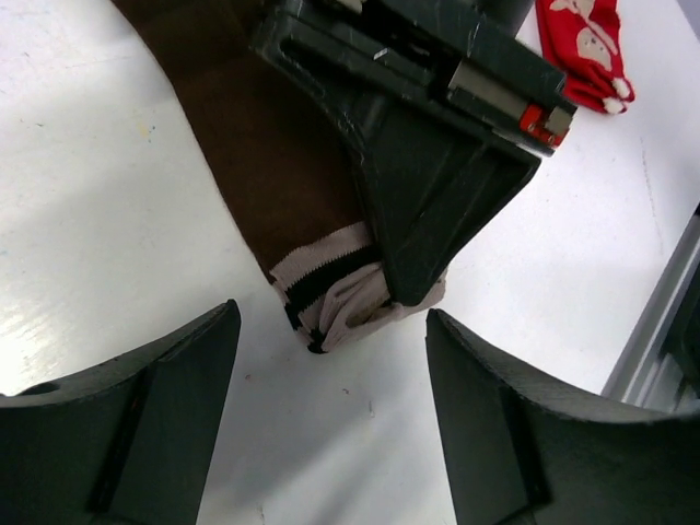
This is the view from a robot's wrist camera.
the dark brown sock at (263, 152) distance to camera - 180 mm
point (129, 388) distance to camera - 78 mm
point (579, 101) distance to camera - 307 mm
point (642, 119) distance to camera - 357 mm
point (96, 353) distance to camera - 143 mm
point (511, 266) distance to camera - 246 mm
